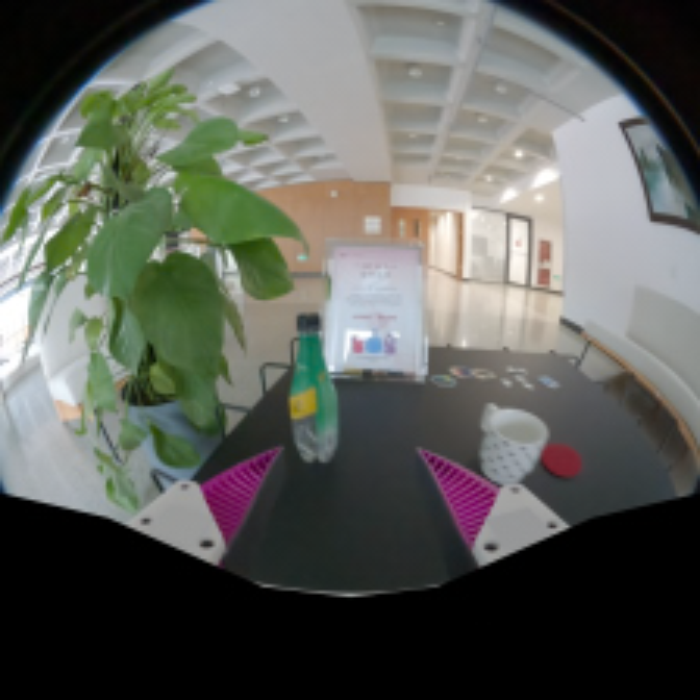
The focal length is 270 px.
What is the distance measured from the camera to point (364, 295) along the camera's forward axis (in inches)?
24.80

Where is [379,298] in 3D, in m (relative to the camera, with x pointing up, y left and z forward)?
(0.118, -0.068, 0.626)

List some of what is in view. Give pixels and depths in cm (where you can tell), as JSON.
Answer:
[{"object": "clear plastic bottle", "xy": [310, 395]}, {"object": "large leafy potted plant", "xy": [142, 267], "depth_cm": 23.1}, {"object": "dark table", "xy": [376, 517], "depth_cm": 27.7}, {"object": "white sign stand", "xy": [376, 307], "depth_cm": 62.7}, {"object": "pale cup", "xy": [514, 445], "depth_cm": 27.9}]

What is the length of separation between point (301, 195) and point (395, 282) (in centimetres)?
764.5

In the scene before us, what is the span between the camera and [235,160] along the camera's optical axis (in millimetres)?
4403

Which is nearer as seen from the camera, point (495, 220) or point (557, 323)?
point (557, 323)

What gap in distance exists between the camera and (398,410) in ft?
1.67

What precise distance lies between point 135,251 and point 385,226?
7.47 meters

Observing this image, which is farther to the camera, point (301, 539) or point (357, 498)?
point (357, 498)

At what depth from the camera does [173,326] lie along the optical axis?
385 millimetres

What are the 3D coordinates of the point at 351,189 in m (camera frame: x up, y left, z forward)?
(4.401, -0.032, 6.601)

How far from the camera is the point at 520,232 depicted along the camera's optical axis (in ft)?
21.07

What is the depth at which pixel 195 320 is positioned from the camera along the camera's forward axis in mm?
425

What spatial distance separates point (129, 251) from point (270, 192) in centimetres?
832.1

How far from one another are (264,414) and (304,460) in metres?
0.15

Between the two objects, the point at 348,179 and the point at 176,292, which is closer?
the point at 176,292

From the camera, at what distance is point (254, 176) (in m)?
5.87

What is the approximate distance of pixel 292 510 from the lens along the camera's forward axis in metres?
0.28
